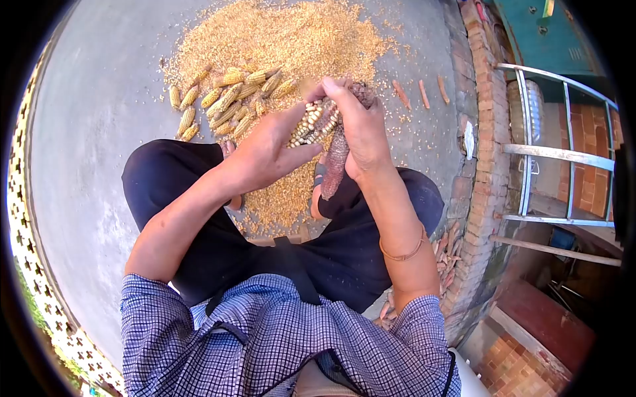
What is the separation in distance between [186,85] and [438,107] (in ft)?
3.456

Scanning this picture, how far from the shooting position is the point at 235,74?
0.550 metres

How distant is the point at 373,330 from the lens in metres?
0.259

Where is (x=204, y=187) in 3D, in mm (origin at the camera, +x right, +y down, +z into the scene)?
(-122, -10, 194)

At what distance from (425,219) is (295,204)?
52.4 cm

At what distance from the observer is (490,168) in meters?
0.748

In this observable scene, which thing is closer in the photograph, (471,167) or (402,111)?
(402,111)

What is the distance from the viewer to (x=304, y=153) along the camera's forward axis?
0.747ft

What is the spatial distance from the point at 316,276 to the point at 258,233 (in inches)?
17.42

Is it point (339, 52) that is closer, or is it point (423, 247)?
point (423, 247)

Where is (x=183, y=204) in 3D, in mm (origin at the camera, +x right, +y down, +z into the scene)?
(-151, 9, 192)

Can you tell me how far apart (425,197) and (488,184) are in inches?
33.15

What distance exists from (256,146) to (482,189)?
1091 millimetres

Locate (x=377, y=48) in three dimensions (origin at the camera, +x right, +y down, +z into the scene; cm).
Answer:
(24.1, -61.0, 65.4)

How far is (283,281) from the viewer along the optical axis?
1.121 ft

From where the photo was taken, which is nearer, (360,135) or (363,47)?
(360,135)

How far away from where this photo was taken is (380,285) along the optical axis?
1.156 ft

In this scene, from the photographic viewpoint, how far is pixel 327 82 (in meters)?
0.188

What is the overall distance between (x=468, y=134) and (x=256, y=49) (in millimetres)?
1038

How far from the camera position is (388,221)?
250mm

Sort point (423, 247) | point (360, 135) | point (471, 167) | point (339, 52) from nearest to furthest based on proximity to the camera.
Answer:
point (360, 135) → point (423, 247) → point (339, 52) → point (471, 167)

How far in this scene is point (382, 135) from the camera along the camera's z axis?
19.9cm

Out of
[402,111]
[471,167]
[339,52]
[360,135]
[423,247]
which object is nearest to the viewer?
[360,135]
